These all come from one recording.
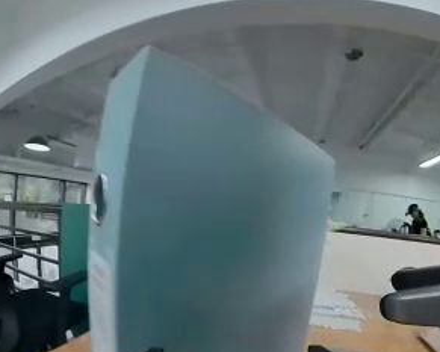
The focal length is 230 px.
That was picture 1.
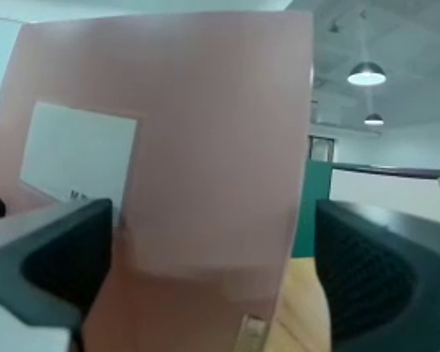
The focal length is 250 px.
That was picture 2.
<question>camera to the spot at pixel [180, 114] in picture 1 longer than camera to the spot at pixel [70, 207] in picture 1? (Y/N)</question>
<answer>N</answer>
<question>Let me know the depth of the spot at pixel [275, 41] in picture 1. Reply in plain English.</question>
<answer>The spot at pixel [275, 41] in picture 1 sits about 3.1 m away.</answer>
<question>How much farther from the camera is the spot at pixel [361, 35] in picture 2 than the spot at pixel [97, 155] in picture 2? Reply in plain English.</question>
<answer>3.3 m more distance.</answer>
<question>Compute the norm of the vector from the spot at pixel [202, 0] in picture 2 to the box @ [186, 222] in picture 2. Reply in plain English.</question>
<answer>They're about 4.4 m apart.</answer>
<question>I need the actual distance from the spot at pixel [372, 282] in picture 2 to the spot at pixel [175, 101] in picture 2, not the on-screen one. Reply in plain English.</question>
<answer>Just about 0.1 m.</answer>
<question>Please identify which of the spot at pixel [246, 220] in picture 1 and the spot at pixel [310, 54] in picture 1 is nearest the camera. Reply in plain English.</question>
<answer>It's the spot at pixel [246, 220] in picture 1.</answer>
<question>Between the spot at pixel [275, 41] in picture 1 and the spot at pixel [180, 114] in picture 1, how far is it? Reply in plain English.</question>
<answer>Just about 3.6 m.</answer>
